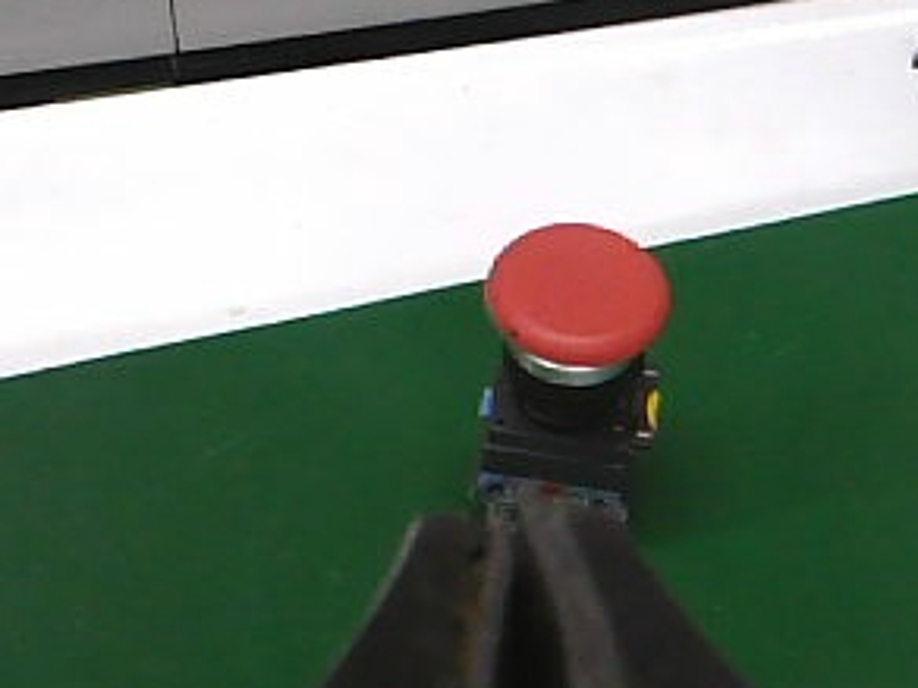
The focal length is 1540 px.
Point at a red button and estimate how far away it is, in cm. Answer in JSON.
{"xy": [576, 296], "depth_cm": 31.3}
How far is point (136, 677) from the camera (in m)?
0.33
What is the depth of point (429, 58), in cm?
58.8
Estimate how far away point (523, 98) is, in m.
0.57
